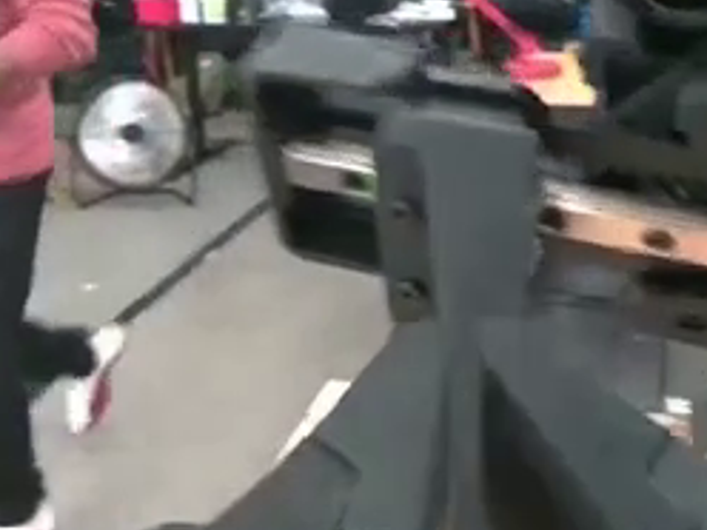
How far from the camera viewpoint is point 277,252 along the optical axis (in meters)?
3.611

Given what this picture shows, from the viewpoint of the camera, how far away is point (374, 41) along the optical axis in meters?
0.171

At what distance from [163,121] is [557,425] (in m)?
4.080

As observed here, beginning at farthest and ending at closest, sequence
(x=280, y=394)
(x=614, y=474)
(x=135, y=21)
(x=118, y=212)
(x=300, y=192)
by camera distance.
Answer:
(x=135, y=21)
(x=118, y=212)
(x=280, y=394)
(x=300, y=192)
(x=614, y=474)

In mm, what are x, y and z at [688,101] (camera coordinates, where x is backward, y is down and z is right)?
(-153, -28, 56)

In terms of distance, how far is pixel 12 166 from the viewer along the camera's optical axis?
5.656ft

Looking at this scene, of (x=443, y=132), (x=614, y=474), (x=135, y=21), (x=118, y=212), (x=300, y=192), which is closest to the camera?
(x=614, y=474)

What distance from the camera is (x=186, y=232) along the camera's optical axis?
3.876 meters

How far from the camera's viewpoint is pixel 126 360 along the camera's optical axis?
2.892 metres

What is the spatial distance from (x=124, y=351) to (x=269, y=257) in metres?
0.840

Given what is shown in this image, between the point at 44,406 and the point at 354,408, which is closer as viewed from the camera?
the point at 354,408

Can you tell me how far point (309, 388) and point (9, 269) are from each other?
1.059 metres

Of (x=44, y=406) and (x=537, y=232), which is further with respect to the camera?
(x=44, y=406)

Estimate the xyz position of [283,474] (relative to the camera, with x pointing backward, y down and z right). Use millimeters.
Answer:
(-69, 15, -5)

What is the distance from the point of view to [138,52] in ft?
15.097

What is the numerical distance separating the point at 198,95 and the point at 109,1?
2.568ft

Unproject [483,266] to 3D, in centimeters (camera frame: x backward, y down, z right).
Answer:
(-14.9, 0.0, 2.1)

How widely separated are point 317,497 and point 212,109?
16.247 feet

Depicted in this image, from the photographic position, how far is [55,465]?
7.810 ft

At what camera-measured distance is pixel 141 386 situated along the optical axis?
8.959 ft

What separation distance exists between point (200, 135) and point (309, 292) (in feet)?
5.524

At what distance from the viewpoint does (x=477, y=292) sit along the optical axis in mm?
149
